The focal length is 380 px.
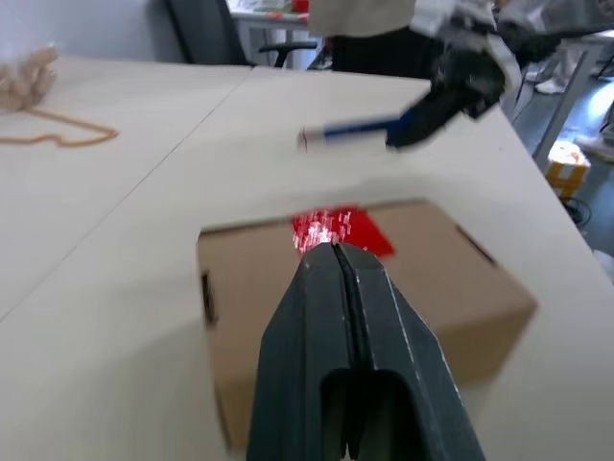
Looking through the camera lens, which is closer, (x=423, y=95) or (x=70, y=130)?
(x=423, y=95)

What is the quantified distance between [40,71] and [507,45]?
58.5 centimetres

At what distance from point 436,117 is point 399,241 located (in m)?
0.154

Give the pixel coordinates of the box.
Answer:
(450, 289)

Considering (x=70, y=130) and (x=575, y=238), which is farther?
(x=70, y=130)

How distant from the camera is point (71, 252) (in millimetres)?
305

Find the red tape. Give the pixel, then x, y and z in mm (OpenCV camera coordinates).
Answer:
(331, 229), at (15, -2, 221)

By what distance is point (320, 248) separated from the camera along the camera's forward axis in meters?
0.088

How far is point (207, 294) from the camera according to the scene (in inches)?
6.97

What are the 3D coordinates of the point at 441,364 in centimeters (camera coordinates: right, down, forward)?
(2.2, 2.1, 6.0)

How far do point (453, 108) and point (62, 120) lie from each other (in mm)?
506

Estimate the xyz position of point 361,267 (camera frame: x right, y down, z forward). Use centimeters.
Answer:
(1.1, 0.7, 7.5)

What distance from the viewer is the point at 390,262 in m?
0.199

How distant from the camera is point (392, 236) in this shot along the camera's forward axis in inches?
8.52

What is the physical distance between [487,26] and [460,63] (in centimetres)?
3.2

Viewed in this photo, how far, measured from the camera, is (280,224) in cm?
22.4

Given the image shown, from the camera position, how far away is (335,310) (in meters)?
0.064

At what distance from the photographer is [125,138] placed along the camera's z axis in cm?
47.2
